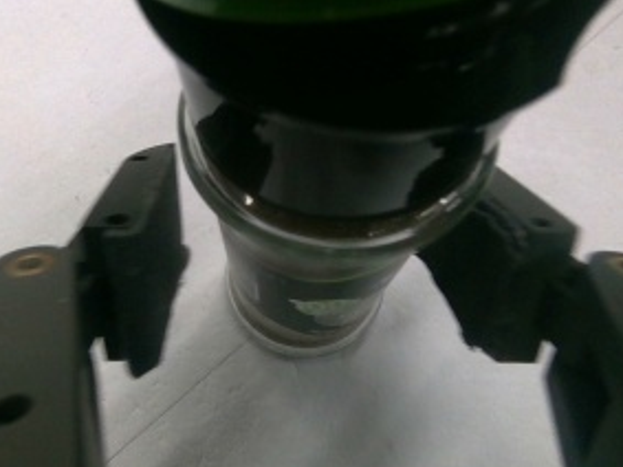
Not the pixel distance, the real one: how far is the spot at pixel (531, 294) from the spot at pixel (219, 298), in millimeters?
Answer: They're about 83 mm apart.
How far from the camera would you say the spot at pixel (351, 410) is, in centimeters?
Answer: Somewhere near 12.3 cm.
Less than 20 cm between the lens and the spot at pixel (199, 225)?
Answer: Yes.
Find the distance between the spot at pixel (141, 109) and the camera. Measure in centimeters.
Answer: The spot at pixel (141, 109) sits about 15.6 cm away.
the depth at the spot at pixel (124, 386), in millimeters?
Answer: 121 mm, roughly.
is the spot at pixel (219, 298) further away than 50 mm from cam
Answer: Yes.
